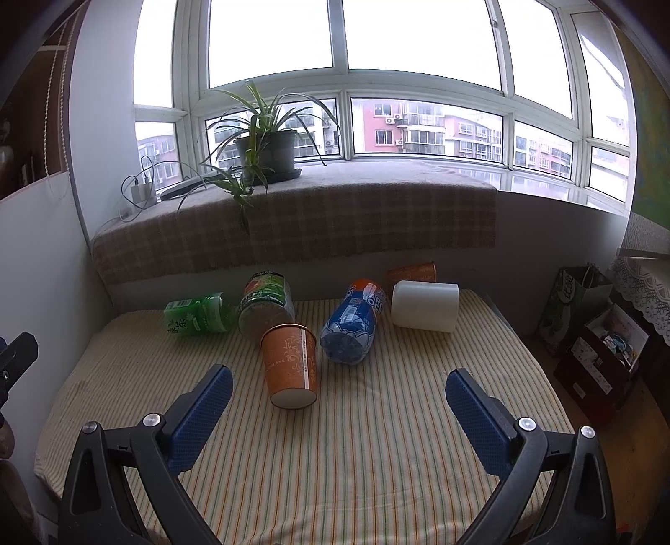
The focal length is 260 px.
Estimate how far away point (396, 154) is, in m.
1.090
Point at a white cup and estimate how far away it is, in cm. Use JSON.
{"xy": [425, 305], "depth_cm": 34.8}
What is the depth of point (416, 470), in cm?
20.2
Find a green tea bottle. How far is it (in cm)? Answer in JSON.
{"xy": [196, 320], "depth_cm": 36.9}
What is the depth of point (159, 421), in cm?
6.2
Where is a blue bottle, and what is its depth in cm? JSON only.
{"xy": [354, 325], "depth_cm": 31.5}
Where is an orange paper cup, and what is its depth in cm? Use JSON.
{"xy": [290, 364], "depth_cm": 26.9}
